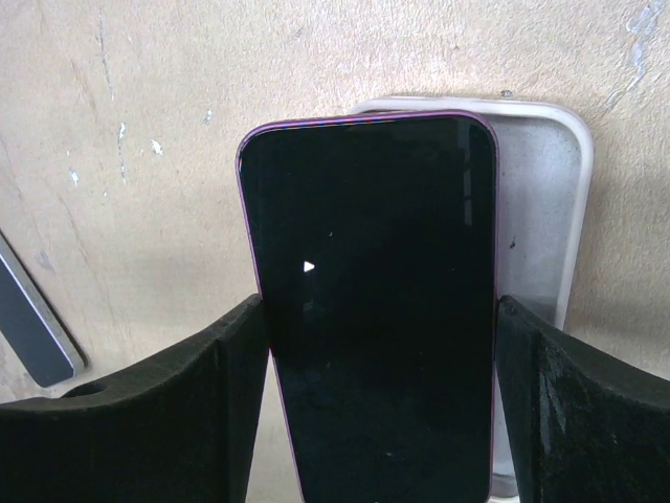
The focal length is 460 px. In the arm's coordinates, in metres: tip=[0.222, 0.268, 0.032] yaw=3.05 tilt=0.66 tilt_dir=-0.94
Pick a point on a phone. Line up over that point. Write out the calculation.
Phone: pixel (369, 188)
Going straight down, the gripper lands at: (383, 305)
Gap right in the image: about -0.001 m
Gap up in the image: about 0.041 m
Image right, in the arm's axes = (cos(yaw), sin(yaw)) = (cos(3.05), sin(3.05)) = (-0.996, 0.091)
Image up, in the arm's axes = (-sin(yaw), cos(yaw)) = (-0.091, -0.996)
Move = gap right * image right + gap up * image up = -0.001 * (-0.996, 0.091) + 0.041 * (-0.091, -0.996) = (-0.003, -0.041) m
Target = tip + move = (0.222, 0.268) + (-0.003, -0.041) = (0.219, 0.227) m
Distance to move = sqrt((-0.003)^2 + (-0.041)^2) = 0.041 m
Already lined up (within 0.02 m)? 0.041 >= 0.02, so no
